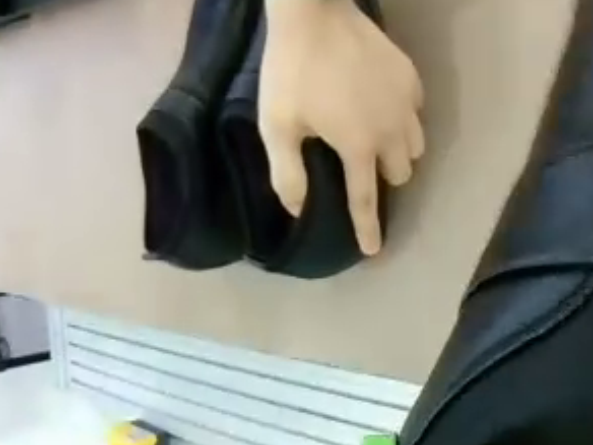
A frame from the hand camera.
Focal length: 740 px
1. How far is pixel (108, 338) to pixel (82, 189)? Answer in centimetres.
31.9 centimetres.
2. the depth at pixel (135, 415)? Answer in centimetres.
103.7 centimetres.
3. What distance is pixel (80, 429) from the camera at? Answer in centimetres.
104.8 centimetres.
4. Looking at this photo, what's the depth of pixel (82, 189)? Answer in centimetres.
82.3 centimetres.
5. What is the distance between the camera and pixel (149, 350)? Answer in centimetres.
99.6 centimetres.
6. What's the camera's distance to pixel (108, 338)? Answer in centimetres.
106.4 centimetres.
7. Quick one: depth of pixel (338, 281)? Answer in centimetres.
58.3 centimetres.
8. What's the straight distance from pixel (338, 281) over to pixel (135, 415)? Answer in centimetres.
57.7 centimetres.
